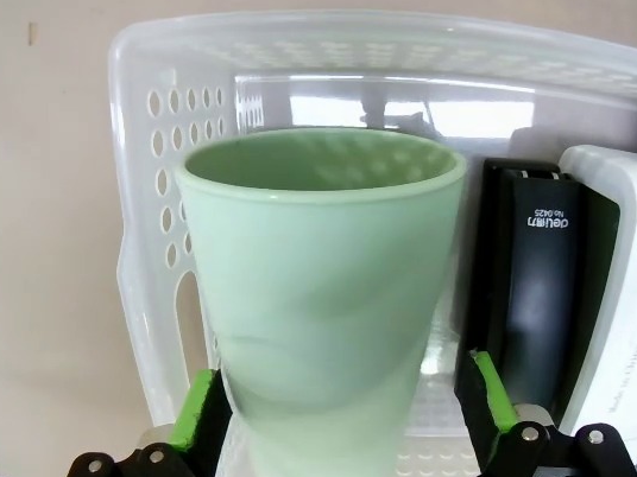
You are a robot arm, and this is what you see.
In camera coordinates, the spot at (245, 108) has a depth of 178 millimeters.
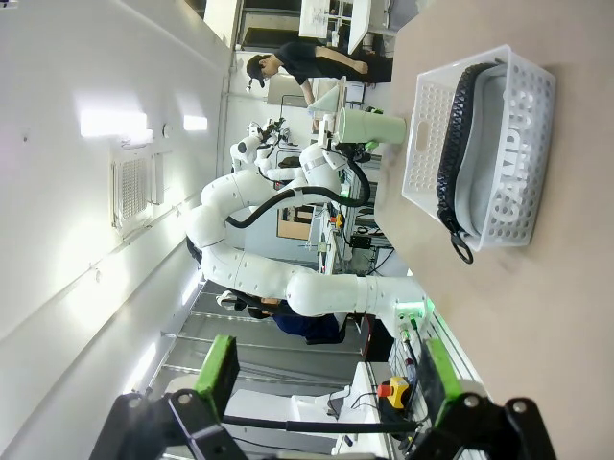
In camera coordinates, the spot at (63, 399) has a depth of 2703 millimeters.
